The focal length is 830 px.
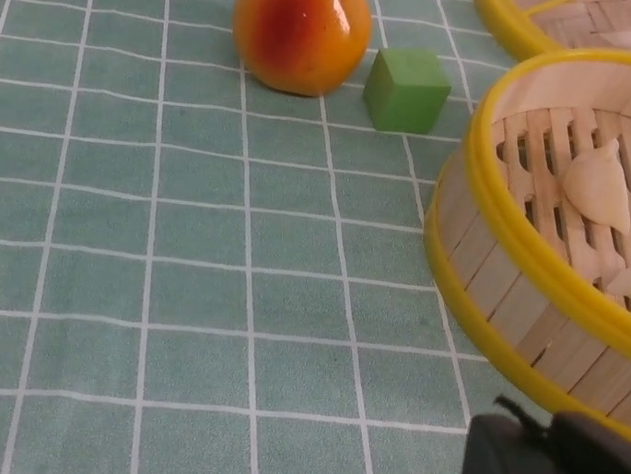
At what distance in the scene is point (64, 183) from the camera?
0.402 m

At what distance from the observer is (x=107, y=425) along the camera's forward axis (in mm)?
320

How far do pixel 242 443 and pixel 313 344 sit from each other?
0.063 m

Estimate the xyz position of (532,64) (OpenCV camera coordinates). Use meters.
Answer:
(0.113, -0.090, 0.460)

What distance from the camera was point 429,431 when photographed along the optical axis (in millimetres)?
361

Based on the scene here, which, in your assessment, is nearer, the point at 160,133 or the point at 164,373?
the point at 164,373

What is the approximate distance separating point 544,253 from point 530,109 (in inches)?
6.14

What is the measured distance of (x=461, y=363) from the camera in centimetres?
39.2

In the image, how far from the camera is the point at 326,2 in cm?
45.5

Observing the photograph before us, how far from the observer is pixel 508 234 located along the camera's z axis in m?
0.370

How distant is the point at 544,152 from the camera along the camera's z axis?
0.475 metres

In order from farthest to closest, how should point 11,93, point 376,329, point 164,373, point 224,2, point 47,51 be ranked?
point 224,2 > point 47,51 > point 11,93 > point 376,329 > point 164,373

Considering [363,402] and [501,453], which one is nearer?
[501,453]

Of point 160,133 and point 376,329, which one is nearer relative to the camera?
point 376,329

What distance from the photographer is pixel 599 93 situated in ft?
1.655

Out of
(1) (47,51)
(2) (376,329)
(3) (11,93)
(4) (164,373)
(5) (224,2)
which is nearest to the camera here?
(4) (164,373)

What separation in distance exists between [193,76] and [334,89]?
0.282 feet

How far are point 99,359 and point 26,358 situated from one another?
30mm

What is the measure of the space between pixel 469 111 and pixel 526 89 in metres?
0.062

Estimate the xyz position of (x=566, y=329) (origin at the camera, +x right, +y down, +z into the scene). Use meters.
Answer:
(0.103, 0.039, 0.360)

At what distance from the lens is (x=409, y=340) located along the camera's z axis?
0.392 m

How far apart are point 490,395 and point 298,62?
0.207m

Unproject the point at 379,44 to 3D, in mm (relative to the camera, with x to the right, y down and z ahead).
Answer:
(41, -125, 558)
